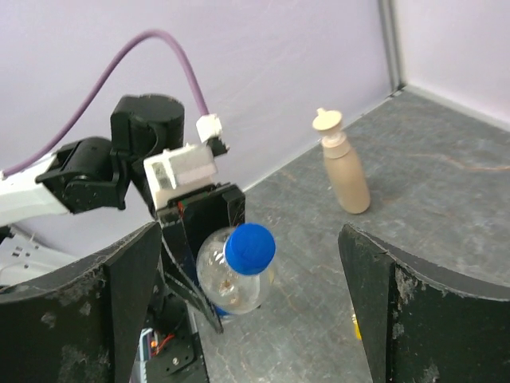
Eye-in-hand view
If you cut out the bottle located at <343, 163> and the cap located at <250, 247> and pasted them in a row keeping their left-to-right order, which would be leftmost, the bottle located at <343, 163> or the cap located at <250, 247>? Answer: The cap
If a gripper meant to grasp the rightmost of the bottle located at <343, 163> or the cap located at <250, 247> in the image slipped onto the other one, which did it end up grasping? Answer: The cap
If a camera's view just spans the bottle located at <343, 163>, would the cap located at <250, 247> at that same distance fit inside it too? Answer: Yes
If a gripper can open just wide enough to grasp the cap located at <250, 247>, can it open wide enough to grasp the bottle located at <343, 163>? Answer: No
If the bottle located at <343, 163> and the cap located at <250, 247> were towed in a line straight toward the camera, would the cap located at <250, 247> be in front? Answer: Yes
